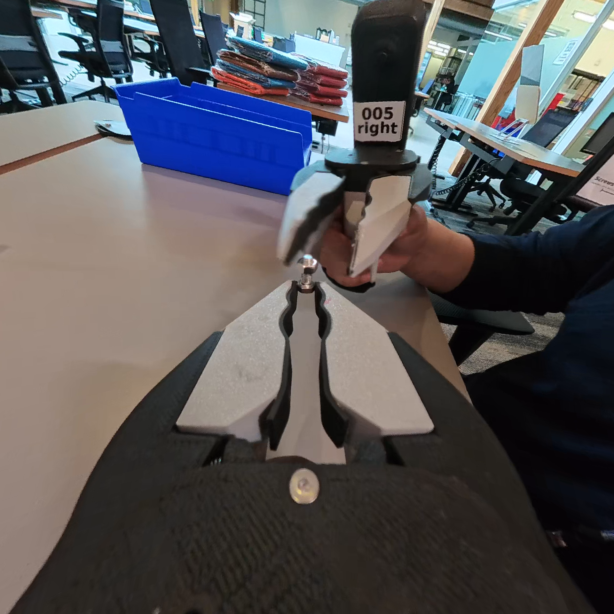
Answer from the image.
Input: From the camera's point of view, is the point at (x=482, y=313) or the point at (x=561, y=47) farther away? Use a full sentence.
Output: Seen from the camera, of the point at (x=561, y=47) and the point at (x=482, y=313) the further one is the point at (x=561, y=47).
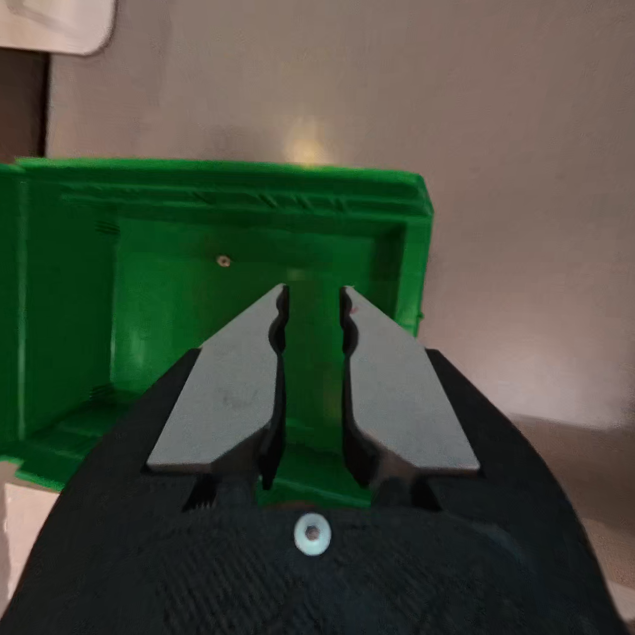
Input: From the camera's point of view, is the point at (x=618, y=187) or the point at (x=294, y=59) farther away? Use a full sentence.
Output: Seen from the camera, of the point at (x=294, y=59) and the point at (x=618, y=187) the further one is the point at (x=294, y=59).
